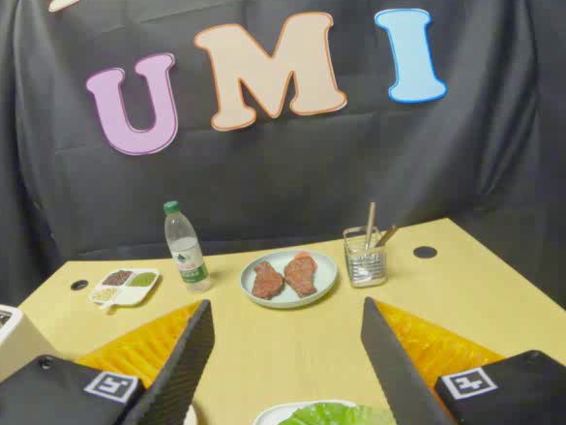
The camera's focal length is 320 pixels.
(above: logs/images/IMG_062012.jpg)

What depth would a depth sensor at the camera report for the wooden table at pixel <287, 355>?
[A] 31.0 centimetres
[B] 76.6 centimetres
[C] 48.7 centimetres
[C] 48.7 centimetres
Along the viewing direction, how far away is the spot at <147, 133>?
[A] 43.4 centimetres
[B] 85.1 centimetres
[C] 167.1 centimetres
[B] 85.1 centimetres
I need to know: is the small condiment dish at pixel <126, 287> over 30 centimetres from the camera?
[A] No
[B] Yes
[B] Yes
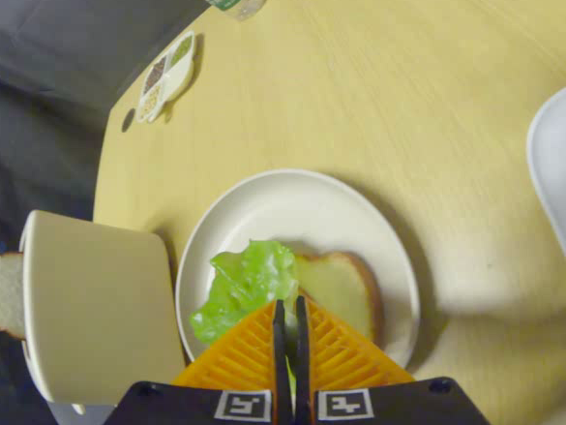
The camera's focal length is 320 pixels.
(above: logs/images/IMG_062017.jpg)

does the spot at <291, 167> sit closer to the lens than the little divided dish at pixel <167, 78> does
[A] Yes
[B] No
[A] Yes
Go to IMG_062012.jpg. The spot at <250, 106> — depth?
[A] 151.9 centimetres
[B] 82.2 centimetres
[B] 82.2 centimetres
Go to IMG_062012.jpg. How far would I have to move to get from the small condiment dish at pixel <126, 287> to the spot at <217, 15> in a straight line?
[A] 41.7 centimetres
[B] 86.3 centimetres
[B] 86.3 centimetres
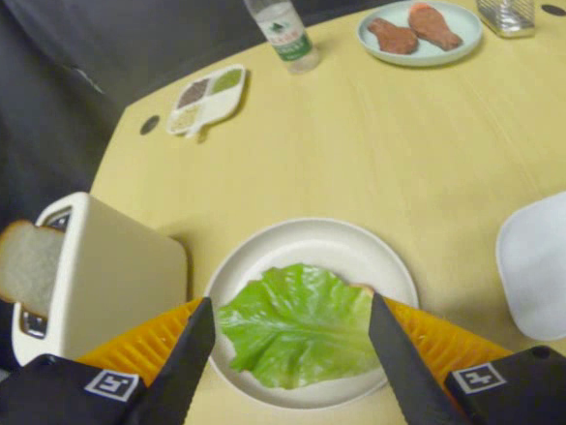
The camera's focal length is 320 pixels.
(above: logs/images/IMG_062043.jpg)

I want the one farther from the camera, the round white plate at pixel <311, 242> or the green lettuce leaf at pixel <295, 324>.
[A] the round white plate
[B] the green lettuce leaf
[A] the round white plate
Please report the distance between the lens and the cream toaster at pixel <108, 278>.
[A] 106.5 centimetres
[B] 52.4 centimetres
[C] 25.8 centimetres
[C] 25.8 centimetres
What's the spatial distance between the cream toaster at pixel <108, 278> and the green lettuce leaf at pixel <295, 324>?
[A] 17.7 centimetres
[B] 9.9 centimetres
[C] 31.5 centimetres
[A] 17.7 centimetres
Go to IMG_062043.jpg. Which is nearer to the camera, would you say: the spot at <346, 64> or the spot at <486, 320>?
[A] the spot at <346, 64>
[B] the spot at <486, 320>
[B] the spot at <486, 320>
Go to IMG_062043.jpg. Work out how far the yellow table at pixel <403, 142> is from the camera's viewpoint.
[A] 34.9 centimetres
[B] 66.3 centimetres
[A] 34.9 centimetres
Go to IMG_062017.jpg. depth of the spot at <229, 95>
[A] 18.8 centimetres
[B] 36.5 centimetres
[B] 36.5 centimetres
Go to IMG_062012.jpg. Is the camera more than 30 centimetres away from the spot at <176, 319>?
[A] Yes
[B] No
[B] No
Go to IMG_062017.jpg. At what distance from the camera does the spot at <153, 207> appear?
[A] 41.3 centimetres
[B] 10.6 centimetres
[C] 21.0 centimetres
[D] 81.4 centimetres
[A] 41.3 centimetres
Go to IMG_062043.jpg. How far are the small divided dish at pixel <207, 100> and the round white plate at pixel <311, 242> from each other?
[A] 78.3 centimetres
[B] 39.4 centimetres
[B] 39.4 centimetres
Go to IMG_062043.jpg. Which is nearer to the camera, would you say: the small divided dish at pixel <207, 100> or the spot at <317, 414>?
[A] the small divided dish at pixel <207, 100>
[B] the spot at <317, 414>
[B] the spot at <317, 414>
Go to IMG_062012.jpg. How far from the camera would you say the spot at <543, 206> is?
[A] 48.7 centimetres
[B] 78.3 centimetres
[B] 78.3 centimetres
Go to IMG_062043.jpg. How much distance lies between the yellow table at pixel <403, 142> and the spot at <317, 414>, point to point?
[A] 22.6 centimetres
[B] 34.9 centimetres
[B] 34.9 centimetres
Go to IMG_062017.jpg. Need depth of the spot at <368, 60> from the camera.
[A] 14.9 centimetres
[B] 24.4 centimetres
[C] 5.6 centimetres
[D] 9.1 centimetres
[B] 24.4 centimetres
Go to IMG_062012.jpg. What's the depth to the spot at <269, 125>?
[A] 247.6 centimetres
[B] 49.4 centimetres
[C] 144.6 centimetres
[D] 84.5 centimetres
[D] 84.5 centimetres
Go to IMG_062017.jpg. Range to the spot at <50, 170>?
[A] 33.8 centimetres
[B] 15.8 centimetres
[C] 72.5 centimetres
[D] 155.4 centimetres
[C] 72.5 centimetres
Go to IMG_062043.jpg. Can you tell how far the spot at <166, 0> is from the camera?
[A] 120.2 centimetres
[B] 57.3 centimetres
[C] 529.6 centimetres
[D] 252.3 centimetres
[B] 57.3 centimetres
